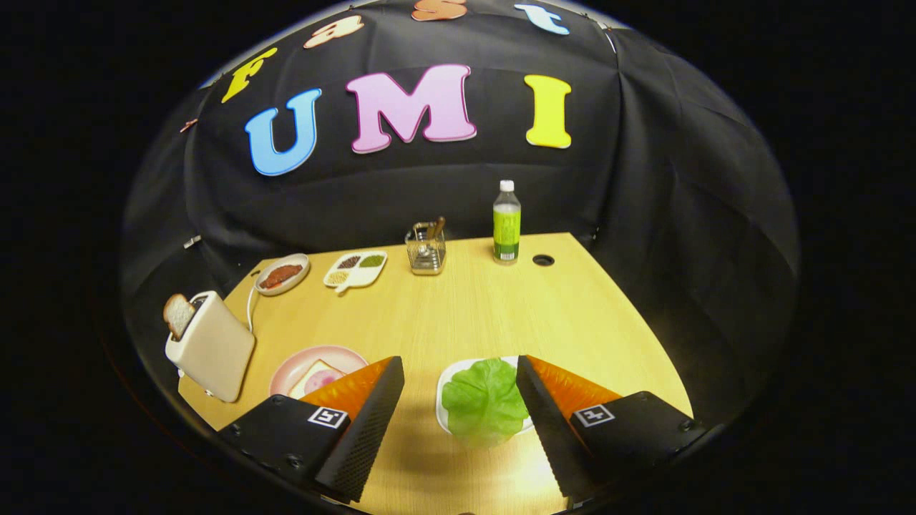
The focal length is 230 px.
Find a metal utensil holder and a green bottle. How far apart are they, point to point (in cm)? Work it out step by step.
Metal utensil holder: pixel (425, 249), depth ≈ 53.9 cm
Green bottle: pixel (507, 222), depth ≈ 50.3 cm
Offset across the image ≈ 19.6 cm
Depth offset = 53.9 - 50.3 = 3.6 cm
Total distance = √(offset across the image² + depth offset²) = √(19.6² + 3.6²) = 19.9 cm
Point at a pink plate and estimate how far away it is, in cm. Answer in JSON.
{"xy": [300, 366], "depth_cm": 28.6}
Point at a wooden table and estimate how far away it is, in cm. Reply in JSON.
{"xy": [464, 314], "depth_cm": 42.7}
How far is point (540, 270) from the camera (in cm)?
54.4
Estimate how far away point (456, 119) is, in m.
0.544
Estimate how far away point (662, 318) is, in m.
0.613
